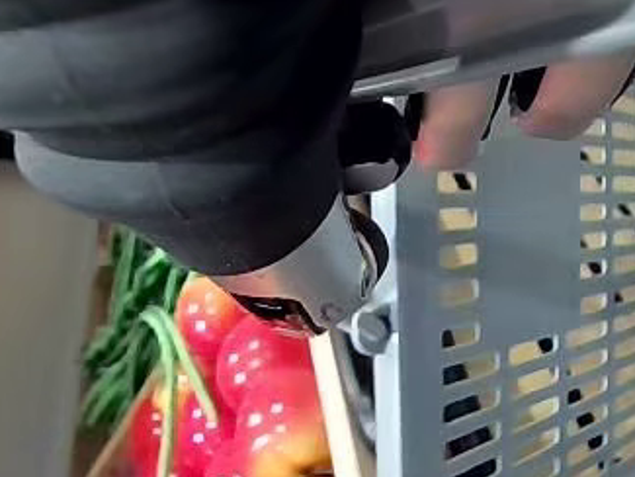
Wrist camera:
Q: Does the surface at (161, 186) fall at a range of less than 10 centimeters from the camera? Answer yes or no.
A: Yes
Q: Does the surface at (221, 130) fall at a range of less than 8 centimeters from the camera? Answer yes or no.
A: Yes
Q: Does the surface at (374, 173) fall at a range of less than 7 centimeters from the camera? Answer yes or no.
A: No
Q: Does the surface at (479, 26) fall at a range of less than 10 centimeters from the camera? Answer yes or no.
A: Yes
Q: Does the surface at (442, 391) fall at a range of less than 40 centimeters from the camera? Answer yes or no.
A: Yes
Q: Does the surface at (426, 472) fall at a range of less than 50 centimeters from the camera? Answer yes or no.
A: Yes
